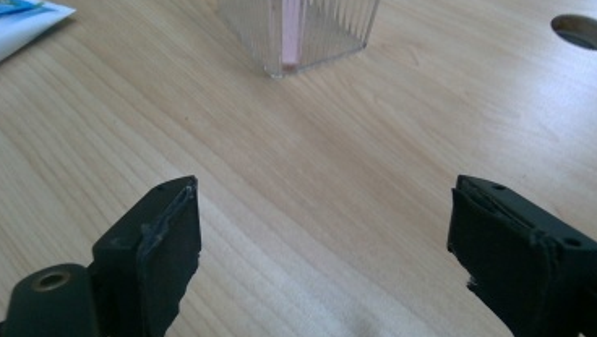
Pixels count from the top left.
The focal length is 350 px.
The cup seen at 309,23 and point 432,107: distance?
~3.7 inches
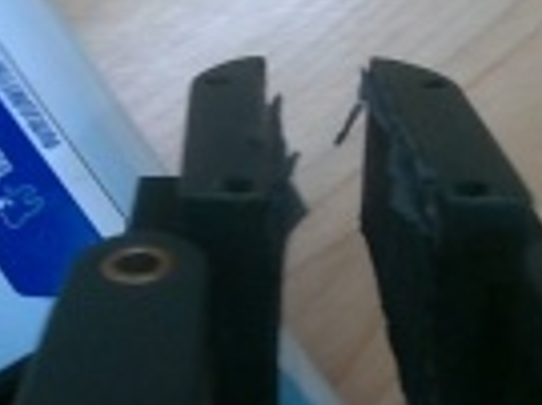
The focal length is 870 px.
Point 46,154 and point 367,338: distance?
~2.1 inches
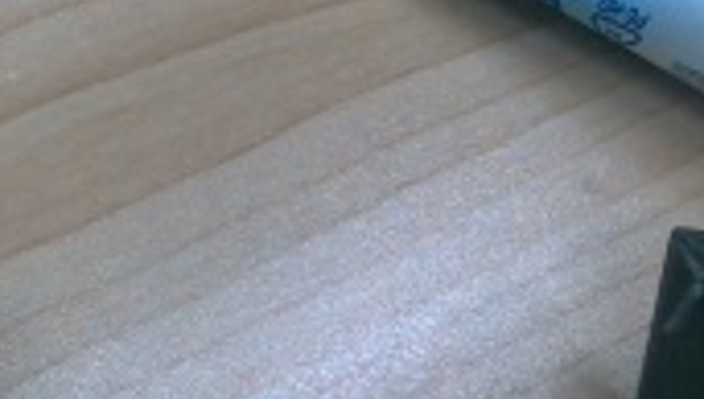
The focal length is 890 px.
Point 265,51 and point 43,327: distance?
~2.0 inches
